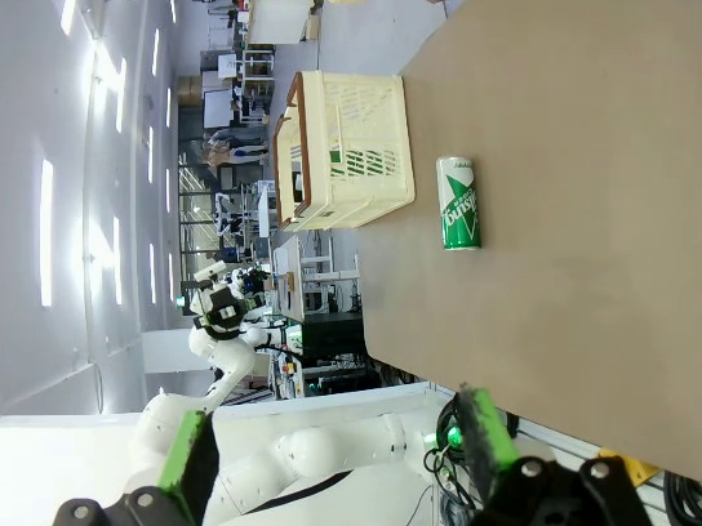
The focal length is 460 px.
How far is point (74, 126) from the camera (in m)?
3.313
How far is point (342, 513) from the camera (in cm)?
134.6
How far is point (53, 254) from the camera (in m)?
3.015
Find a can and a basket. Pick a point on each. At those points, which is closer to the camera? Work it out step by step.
Can: pixel (458, 201), depth ≈ 62.0 cm
Basket: pixel (349, 148), depth ≈ 79.9 cm
Compare the depths: 62.0 < 79.9
Answer: can
